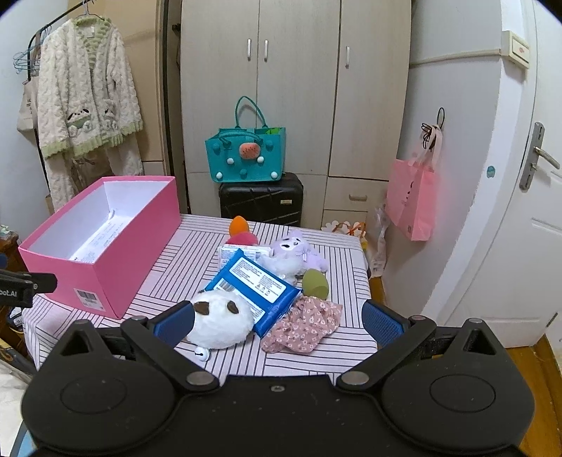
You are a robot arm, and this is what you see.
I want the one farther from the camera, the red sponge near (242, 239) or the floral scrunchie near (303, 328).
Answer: The red sponge.
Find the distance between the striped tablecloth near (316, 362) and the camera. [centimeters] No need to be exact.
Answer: Approximately 31 centimeters.
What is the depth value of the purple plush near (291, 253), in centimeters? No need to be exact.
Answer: Approximately 42 centimeters.
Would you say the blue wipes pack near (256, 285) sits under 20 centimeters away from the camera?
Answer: No.
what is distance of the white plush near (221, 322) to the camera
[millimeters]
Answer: Approximately 284 millimeters.
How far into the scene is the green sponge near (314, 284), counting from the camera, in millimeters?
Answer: Approximately 384 millimeters.
